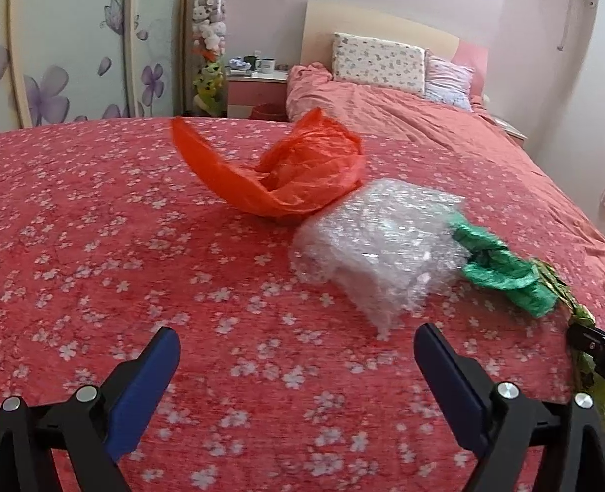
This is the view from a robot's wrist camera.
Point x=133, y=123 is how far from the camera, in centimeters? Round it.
37 cm.
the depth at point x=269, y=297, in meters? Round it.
0.18 m.
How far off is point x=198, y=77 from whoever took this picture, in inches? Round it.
72 in.
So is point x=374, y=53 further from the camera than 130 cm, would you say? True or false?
True.
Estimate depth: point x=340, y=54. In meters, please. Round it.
1.70 m.
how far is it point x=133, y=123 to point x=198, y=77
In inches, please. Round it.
72 in.
